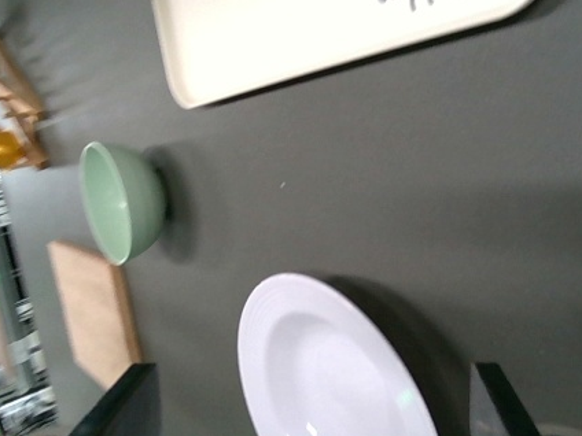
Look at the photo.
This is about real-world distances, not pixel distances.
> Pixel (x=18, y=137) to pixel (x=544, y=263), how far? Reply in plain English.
Measured point to point, pixel (x=18, y=137) and pixel (x=544, y=263) are 95.5 cm apart.
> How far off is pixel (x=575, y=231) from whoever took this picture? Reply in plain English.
Pixel (x=575, y=231) appears at a camera distance of 23.9 cm.
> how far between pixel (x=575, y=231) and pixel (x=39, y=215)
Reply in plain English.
Between pixel (x=575, y=231) and pixel (x=39, y=215), the distance is 105.1 cm.
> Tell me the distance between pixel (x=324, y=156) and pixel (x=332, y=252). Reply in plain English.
Pixel (x=324, y=156) and pixel (x=332, y=252) are 7.0 cm apart.
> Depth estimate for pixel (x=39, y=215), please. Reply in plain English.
The camera depth at pixel (x=39, y=215) is 108.5 cm.
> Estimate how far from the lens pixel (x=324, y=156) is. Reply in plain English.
The distance between the lens and pixel (x=324, y=156) is 37.0 cm.
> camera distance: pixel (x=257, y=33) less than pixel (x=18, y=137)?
yes
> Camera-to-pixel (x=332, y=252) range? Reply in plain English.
The depth of pixel (x=332, y=252) is 38.7 cm.
